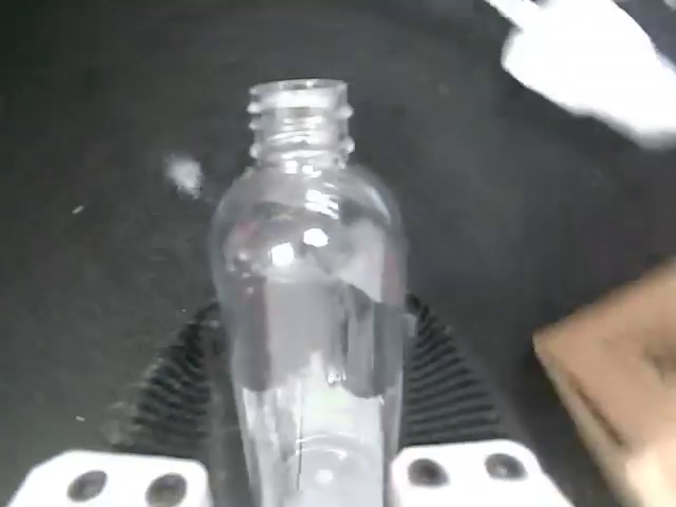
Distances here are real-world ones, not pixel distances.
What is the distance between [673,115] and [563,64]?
34 millimetres

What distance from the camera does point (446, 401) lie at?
9.3 centimetres

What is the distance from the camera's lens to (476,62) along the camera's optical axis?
0.118 m

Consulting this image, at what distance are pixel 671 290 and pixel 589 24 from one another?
0.270ft

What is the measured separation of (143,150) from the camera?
0.124 m

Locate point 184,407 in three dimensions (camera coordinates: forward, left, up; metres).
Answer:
(0.093, 0.028, -0.030)

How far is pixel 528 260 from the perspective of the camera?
13.8 cm

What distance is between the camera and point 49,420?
0.156 m

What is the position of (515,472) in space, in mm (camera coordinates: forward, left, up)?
(79, -30, -37)

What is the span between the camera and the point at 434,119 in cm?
12.2

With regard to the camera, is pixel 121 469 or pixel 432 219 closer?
pixel 121 469

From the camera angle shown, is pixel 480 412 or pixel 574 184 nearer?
pixel 480 412

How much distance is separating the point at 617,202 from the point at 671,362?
51 millimetres

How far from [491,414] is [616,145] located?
0.272 ft

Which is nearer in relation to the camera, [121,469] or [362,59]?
[121,469]

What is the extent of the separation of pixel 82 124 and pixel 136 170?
0.017m

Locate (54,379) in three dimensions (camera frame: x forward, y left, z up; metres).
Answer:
(0.150, 0.086, -0.041)

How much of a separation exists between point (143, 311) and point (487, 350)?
106 mm

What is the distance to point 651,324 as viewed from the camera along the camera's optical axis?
147 mm

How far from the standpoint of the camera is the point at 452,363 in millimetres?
100

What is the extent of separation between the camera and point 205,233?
13.2 centimetres
